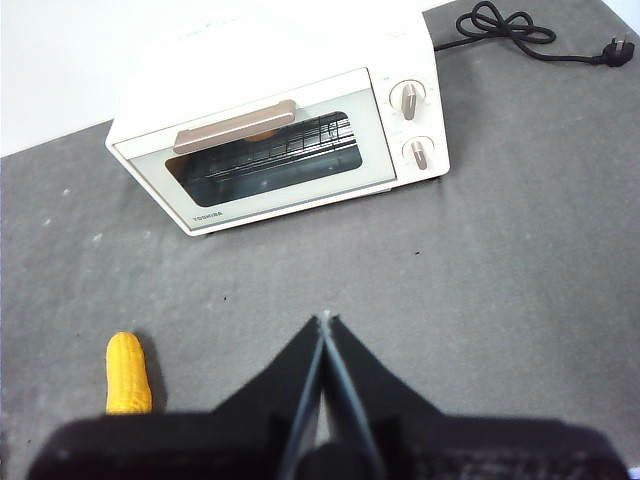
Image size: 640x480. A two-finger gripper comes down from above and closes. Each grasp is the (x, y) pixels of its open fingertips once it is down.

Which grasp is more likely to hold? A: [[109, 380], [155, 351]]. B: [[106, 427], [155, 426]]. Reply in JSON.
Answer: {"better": "A", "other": "slips"}

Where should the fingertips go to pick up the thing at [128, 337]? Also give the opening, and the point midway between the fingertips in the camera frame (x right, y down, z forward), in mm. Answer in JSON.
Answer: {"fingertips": [[102, 397], [165, 351]], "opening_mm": 85, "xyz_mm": [-227, 159, 531]}

